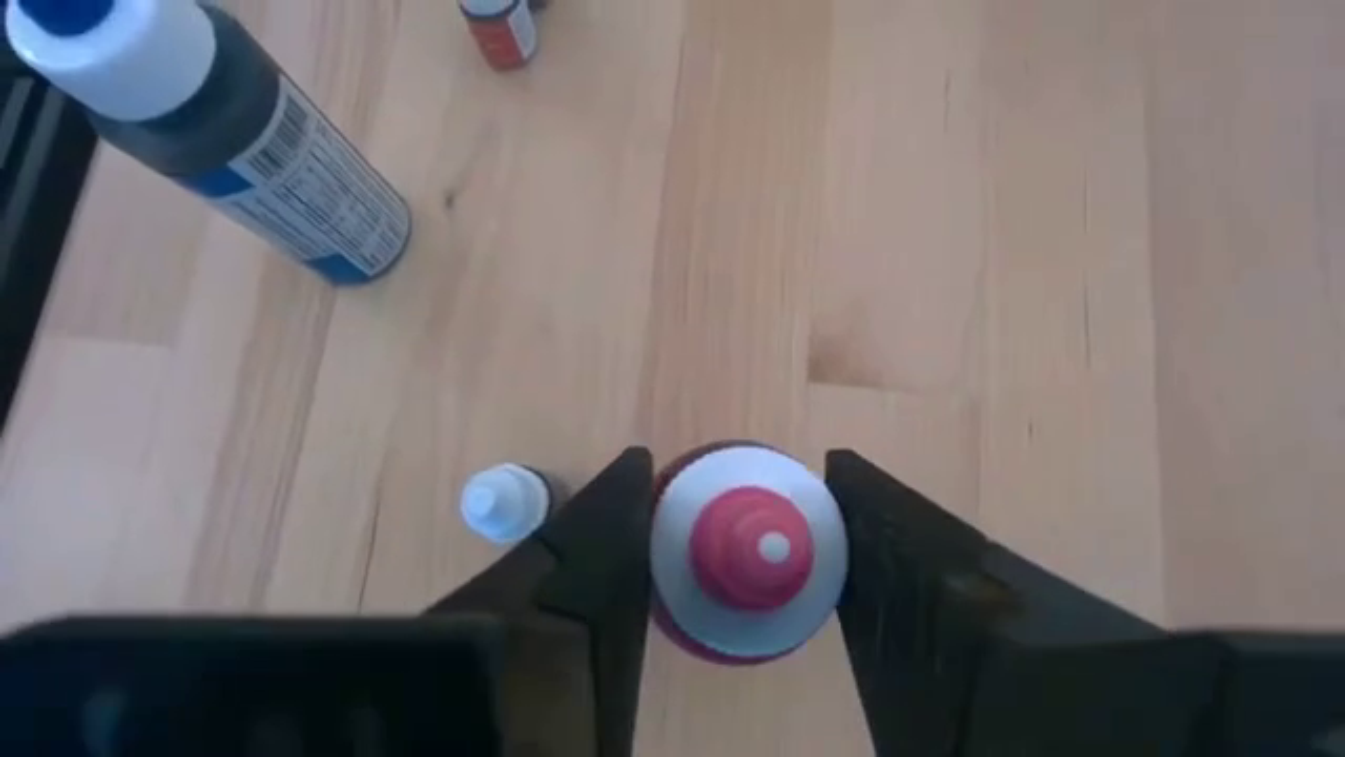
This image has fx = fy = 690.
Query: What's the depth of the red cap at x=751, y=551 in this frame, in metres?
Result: 0.080 m
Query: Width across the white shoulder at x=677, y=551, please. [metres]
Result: 0.025 m
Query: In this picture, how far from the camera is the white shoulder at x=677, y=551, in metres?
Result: 0.085 m
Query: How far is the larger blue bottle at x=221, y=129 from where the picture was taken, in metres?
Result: 0.128 m
